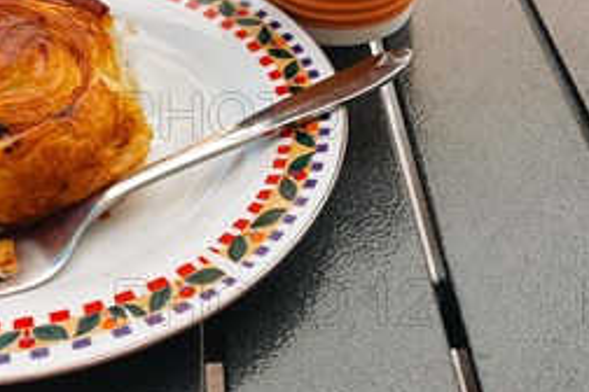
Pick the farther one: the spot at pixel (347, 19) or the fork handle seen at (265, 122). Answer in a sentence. The spot at pixel (347, 19) is more distant.
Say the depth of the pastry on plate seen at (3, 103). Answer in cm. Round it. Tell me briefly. 42 centimeters.
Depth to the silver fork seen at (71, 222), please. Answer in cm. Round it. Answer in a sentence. It's about 42 centimeters away.
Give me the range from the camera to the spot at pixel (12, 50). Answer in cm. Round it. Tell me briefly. Depth: 43 centimeters.
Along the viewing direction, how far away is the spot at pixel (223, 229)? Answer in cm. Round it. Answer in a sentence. I'd estimate 41 centimeters.
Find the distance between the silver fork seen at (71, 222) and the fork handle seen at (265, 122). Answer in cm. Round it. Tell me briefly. Roughly 7 centimeters in a straight line.
